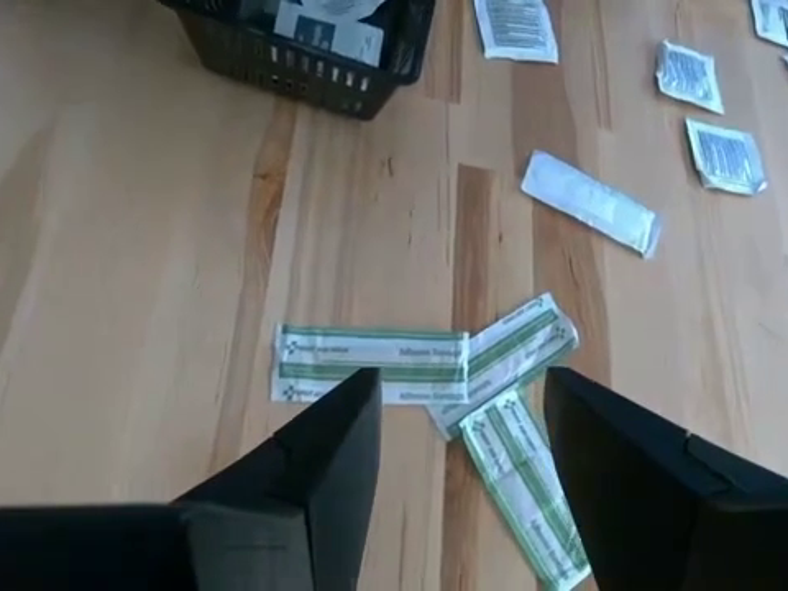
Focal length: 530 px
To put the green-striped packet located at column 419, row 358 where the plain white strip wrapper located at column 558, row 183 is, should it go right or left in the photo? Answer in JSON.
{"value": "right"}
Relative to the photo, should the plain white strip wrapper be pushed down or up so it arrives at the green-and-white packet located at column 532, row 337? Answer in JSON.
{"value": "down"}
which way must the green-and-white packet located at column 532, row 337 travel sideways to end up centred in the photo? Answer in JSON.
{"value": "left"}
